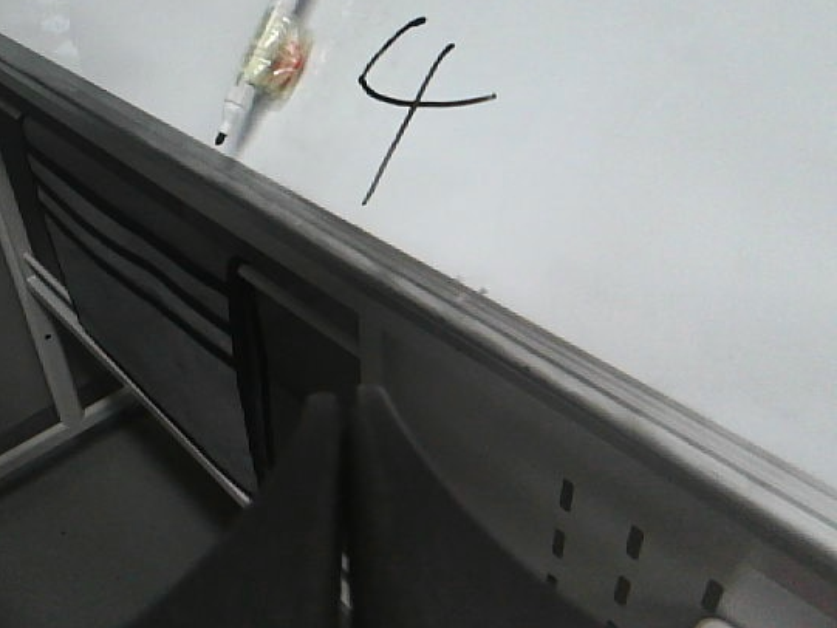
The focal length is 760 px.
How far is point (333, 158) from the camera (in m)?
0.408
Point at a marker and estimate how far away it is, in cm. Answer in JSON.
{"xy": [274, 36], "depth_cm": 43.3}
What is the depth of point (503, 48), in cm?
37.1
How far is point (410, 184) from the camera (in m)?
0.374
